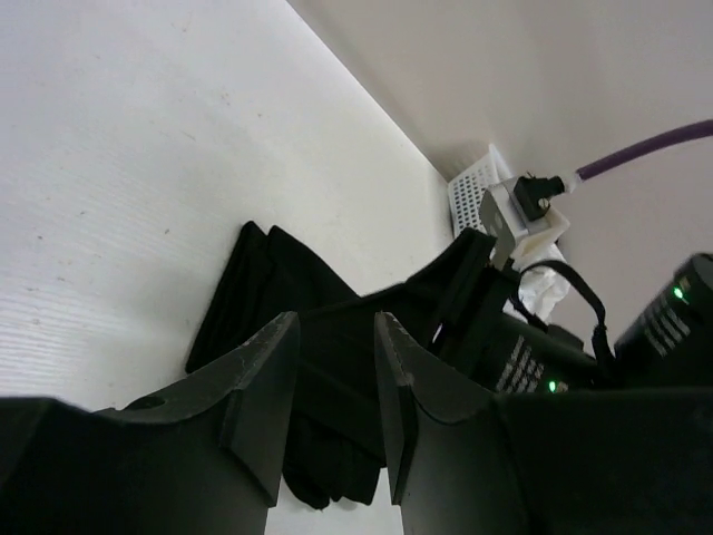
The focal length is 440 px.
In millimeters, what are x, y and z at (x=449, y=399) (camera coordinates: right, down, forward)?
(17, 21, 74)

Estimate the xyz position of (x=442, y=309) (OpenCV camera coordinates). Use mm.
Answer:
(45, 17, 207)

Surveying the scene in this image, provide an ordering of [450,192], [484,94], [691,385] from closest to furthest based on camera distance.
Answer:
[691,385]
[484,94]
[450,192]

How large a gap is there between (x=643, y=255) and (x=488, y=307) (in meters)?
0.761

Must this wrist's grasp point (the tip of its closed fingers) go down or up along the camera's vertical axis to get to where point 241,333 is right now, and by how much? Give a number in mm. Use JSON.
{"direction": "down", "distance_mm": 27}

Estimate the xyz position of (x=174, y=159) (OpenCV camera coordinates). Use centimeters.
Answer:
(-12.8, -8.4, 31.9)

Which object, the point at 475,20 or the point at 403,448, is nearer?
the point at 403,448

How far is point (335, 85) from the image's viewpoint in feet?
1.844

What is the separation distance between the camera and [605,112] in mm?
720

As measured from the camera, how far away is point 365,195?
55.5cm

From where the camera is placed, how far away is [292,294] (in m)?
0.363

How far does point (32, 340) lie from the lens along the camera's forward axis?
217mm

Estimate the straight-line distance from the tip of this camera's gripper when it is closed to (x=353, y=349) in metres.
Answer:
0.074

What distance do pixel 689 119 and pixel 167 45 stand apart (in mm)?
829

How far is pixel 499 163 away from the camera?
0.824 meters

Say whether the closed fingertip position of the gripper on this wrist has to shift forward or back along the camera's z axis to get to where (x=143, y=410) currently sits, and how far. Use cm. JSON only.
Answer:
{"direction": "back", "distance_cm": 8.3}

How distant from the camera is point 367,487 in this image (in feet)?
1.264

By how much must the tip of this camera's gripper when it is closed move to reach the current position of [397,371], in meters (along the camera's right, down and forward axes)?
(0.015, 0.004, -0.056)

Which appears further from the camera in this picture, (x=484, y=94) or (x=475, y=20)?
(x=484, y=94)

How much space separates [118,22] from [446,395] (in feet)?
1.170

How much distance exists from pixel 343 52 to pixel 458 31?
0.521ft

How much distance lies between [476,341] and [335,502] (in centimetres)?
24.1

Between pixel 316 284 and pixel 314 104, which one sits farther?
pixel 314 104

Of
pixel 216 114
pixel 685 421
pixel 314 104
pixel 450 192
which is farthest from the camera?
pixel 450 192

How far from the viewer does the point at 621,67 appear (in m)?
0.639

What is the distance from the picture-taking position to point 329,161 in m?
0.501

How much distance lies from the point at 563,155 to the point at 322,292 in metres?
0.659
